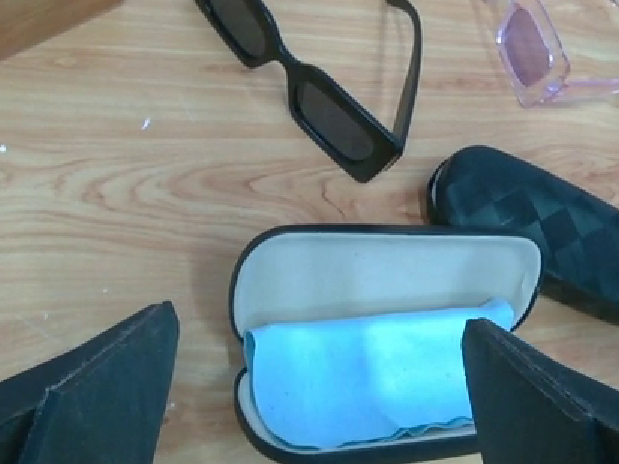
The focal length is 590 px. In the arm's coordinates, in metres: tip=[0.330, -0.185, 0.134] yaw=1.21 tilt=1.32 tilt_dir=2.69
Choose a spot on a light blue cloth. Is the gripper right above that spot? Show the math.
Light blue cloth: at (334, 383)
Going straight down, the gripper lands at: (229, 396)
Error right in the image ≈ 0.047 m
Error up in the image ≈ 0.011 m
Image right, in the arm's axes = (cos(yaw), sin(yaw)) = (cos(1.21), sin(1.21)) = (0.353, 0.936)
Image up, in the arm's axes = (-sin(yaw), cos(yaw)) = (-0.936, 0.353)
Move = error right * image right + error up * image up = 0.047 * (0.353, 0.936) + 0.011 * (-0.936, 0.353) = (0.006, 0.048) m
Target = tip + move = (0.330, -0.185) + (0.006, 0.048) = (0.336, -0.137) m
Length of the move = sqrt(0.006^2 + 0.048^2) = 0.048 m
Lined up (within 0.02 m)? 0.048 >= 0.02, so no
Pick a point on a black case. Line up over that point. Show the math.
Black case: at (607, 267)
Going straight down, the gripper lands at: (229, 396)
Error right in the image ≈ 0.197 m
Error up in the image ≈ 0.085 m
Image right, in the arm's axes = (cos(yaw), sin(yaw)) = (cos(1.21), sin(1.21)) = (0.353, 0.936)
Image up, in the arm's axes = (-sin(yaw), cos(yaw)) = (-0.936, 0.353)
Move = error right * image right + error up * image up = 0.197 * (0.353, 0.936) + 0.085 * (-0.936, 0.353) = (-0.010, 0.214) m
Target = tip + move = (0.330, -0.185) + (-0.010, 0.214) = (0.320, 0.029) m
Length of the move = sqrt((-0.010)^2 + 0.214^2) = 0.214 m
Already lined up (within 0.02 m)? 0.214 >= 0.02, so no
